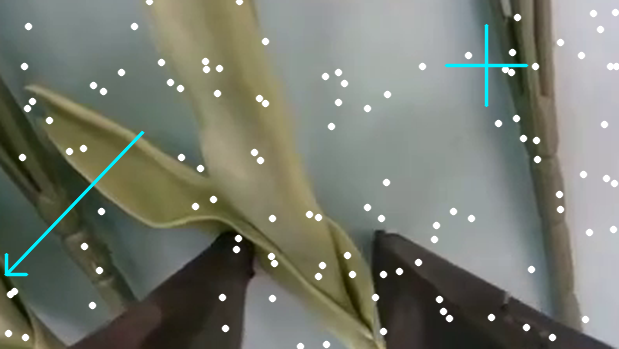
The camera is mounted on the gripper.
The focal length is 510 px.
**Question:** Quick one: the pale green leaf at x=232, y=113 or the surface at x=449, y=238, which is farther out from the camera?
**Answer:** The surface at x=449, y=238

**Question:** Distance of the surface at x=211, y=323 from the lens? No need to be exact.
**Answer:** ~7 cm

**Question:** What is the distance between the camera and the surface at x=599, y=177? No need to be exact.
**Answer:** ~12 cm

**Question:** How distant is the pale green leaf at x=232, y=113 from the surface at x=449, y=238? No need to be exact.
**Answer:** ~6 cm

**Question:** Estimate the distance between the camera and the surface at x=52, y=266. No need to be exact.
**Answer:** ~10 cm

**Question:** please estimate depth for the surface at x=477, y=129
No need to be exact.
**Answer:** ~11 cm

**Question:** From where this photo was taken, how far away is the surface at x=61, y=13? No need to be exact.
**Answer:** ~8 cm

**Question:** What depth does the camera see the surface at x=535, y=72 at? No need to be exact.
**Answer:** ~10 cm

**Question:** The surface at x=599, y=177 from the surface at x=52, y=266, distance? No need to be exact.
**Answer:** ~12 cm

